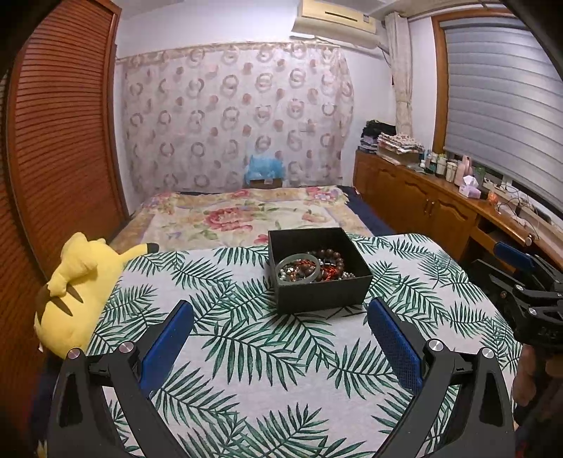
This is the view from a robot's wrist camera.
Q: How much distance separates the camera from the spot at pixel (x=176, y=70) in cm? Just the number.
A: 136.6
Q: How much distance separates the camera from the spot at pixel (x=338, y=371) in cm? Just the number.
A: 20.7
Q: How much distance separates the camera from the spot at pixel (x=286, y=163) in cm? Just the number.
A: 207.0
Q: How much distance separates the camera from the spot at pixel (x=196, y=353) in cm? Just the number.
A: 21.9
